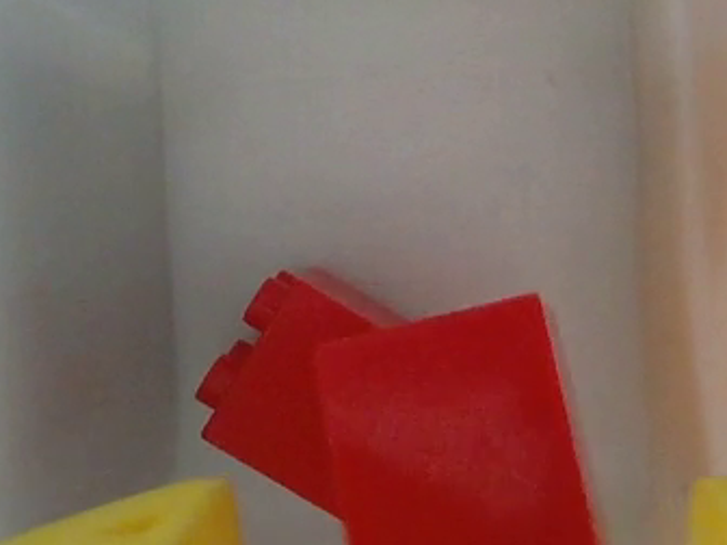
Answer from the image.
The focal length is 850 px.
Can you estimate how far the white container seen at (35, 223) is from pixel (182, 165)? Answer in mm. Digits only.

62

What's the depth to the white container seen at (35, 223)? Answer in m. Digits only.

0.119

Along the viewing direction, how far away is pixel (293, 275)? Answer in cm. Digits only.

15.0

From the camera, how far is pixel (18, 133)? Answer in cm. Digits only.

11.5

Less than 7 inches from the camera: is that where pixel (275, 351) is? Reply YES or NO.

YES

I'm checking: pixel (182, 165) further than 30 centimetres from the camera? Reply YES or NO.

NO

